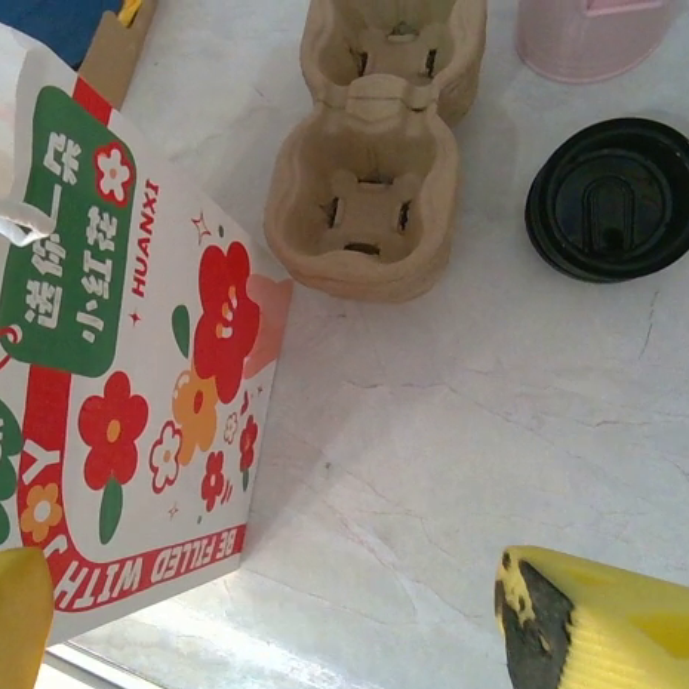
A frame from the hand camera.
**Which sits closer to the frame's left border: the cardboard carrier at (366, 191) or the black lid at (618, 200)?**
the cardboard carrier

**Sliding the camera sideways to centre the black lid at (618, 200), which way should it move, left or right?**
right

